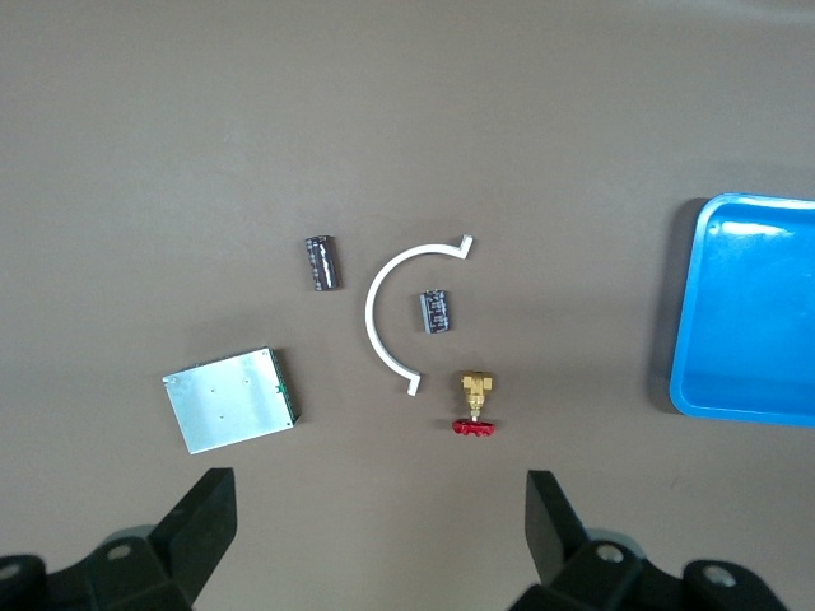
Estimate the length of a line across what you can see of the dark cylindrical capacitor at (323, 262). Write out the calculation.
Actual size ≈ 6.3 cm
Opposite edges: (318, 236), (329, 289)
Size in the image = √((329 − 318)² + (289 − 236)²) = 54 px
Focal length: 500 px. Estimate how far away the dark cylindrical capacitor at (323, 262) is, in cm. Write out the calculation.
Distance from the camera = focal length × actual size / size in the image = 500 × 6.3 / 54 = 58.3 cm
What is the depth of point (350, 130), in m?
0.570
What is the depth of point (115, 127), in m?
0.567
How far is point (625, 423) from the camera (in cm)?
61.8
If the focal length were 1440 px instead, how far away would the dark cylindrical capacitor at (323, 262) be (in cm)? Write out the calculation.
Distance from the camera = focal length × actual size / size in the image = 1440 × 6.3 / 54 = 168.0 cm
